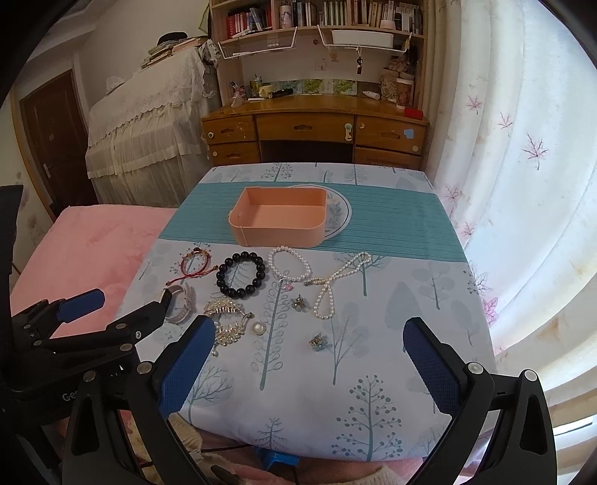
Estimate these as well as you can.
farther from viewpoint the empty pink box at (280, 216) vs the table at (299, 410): the empty pink box
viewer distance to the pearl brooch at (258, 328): 12.1 inches
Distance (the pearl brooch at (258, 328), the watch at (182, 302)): 5.8 inches
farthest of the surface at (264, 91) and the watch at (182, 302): the surface at (264, 91)
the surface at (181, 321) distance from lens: 12.6 inches
